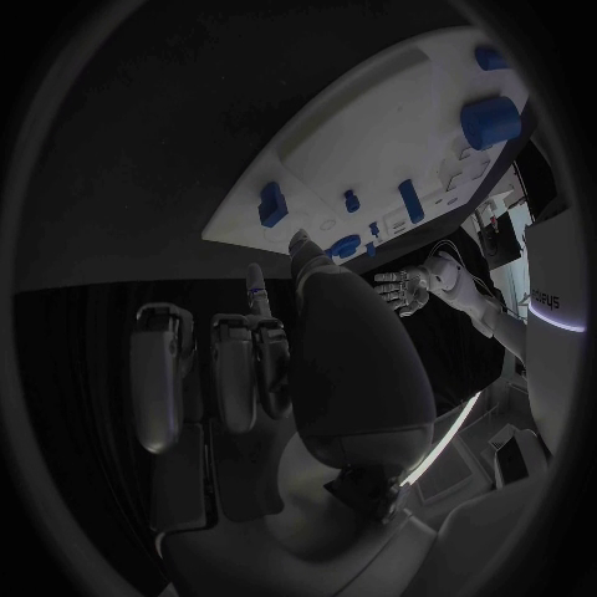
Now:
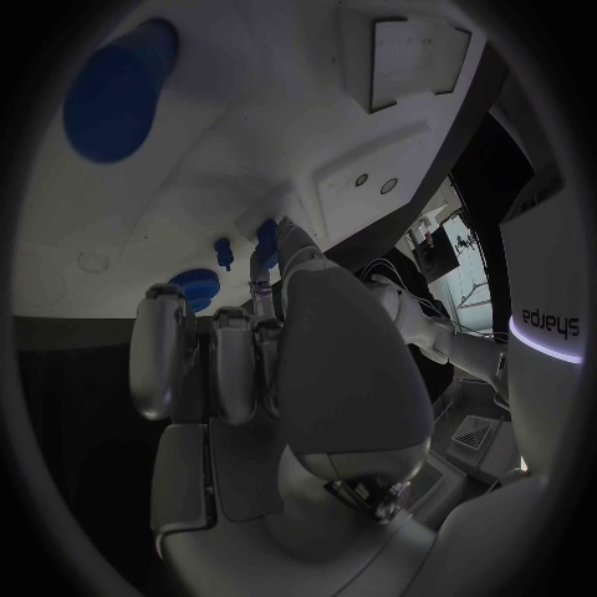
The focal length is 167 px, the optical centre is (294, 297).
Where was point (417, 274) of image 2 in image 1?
[480, 257]
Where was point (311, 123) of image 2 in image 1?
[423, 187]
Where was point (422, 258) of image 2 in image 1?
[486, 241]
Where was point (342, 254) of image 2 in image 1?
[419, 232]
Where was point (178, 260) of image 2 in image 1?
[353, 229]
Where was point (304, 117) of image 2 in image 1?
[422, 186]
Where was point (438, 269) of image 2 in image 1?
[501, 256]
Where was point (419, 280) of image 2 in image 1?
[482, 264]
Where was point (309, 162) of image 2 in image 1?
[418, 197]
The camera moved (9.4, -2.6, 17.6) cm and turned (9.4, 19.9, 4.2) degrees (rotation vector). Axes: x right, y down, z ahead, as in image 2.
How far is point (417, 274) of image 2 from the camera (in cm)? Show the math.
In image 1: (480, 257)
Lens distortion: too large to triangulate
Estimated depth ≈ 127.8 cm
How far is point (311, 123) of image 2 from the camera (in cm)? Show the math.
In image 1: (423, 187)
Lens distortion: too large to triangulate
Estimated depth ≈ 7.4 cm
